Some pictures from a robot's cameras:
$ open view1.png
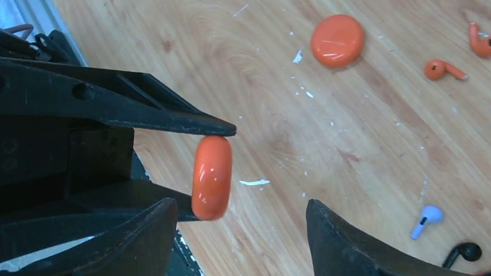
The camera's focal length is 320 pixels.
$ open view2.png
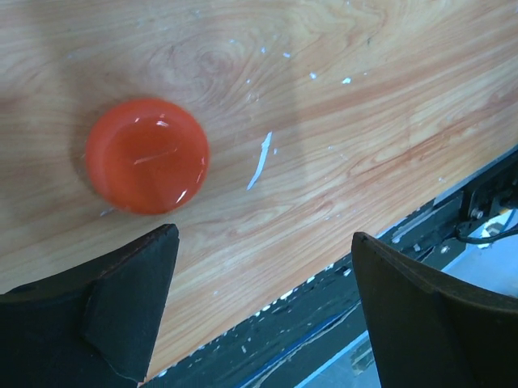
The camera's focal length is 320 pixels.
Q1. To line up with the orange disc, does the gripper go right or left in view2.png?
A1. left

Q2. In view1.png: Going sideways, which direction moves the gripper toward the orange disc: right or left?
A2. right

